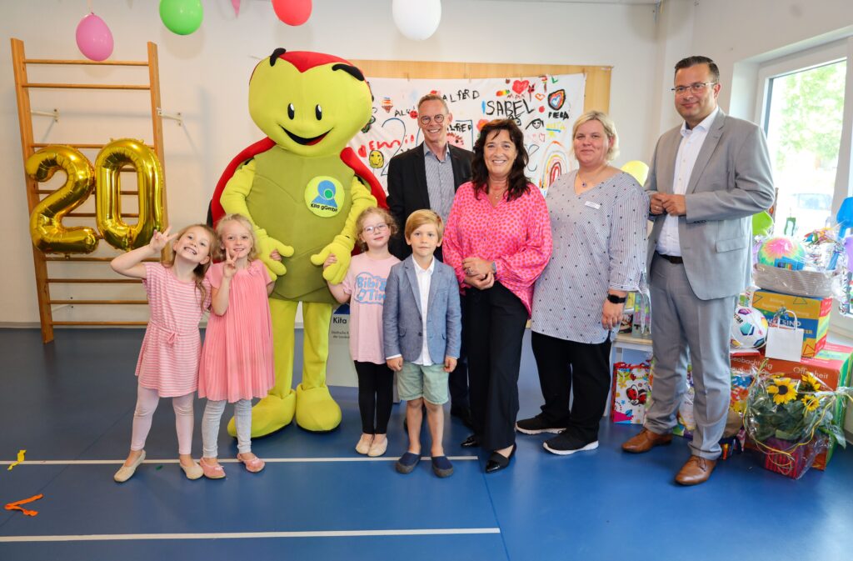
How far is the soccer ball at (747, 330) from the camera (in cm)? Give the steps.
Edge pixels: (749, 306), (749, 349)
True span ≈ 20.4 cm
Span in the image = 349 - 306 = 43 px
Focal length ≈ 540 px
Distance = focal length × true span / span in the image = 540 × 20.4 / 43 = 256.2 cm
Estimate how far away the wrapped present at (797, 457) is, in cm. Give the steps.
Edge pixels: (757, 445), (827, 440)
True span ≈ 30.7 cm
Span in the image = √((827 - 757)² + (445 - 440)²) = 70 px
Distance = focal length × true span / span in the image = 540 × 30.7 / 70 = 236.8 cm
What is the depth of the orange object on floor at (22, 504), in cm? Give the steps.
Edge pixels: (4, 508), (43, 496)
True span ≈ 15.8 cm
Span in the image = √((43 - 4)² + (508 - 496)²) = 41 px
Distance = focal length × true span / span in the image = 540 × 15.8 / 41 = 208.1 cm
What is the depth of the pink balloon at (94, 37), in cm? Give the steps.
Edge pixels: (94, 13), (94, 61)
True span ≈ 31.8 cm
Span in the image = 61 - 13 = 48 px
Distance = focal length × true span / span in the image = 540 × 31.8 / 48 = 357.8 cm
